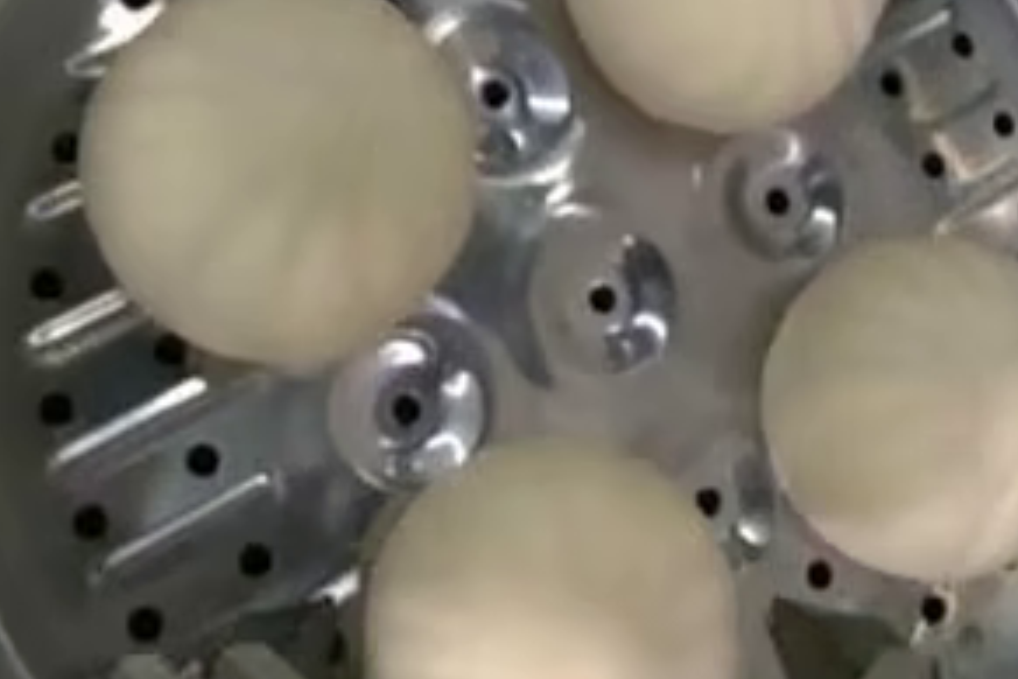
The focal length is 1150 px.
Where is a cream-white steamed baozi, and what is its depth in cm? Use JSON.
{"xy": [274, 148], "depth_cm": 19.6}
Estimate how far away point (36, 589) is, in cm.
21.8
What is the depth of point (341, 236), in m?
0.200
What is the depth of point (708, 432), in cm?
26.0
